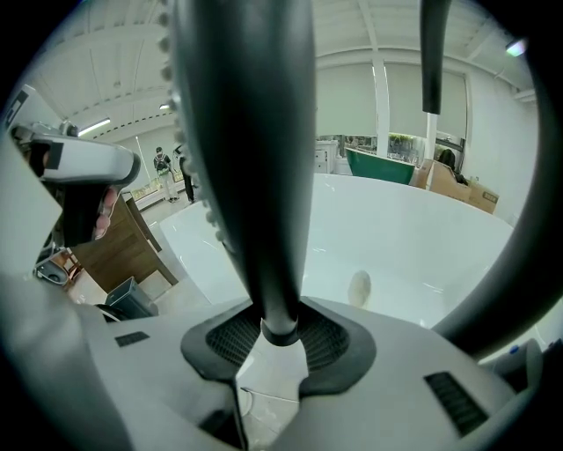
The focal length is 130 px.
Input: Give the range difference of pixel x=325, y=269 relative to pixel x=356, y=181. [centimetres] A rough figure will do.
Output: approximately 15 cm
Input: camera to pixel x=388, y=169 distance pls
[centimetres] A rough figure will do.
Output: approximately 159 cm
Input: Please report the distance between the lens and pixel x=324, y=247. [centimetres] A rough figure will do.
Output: approximately 75 cm
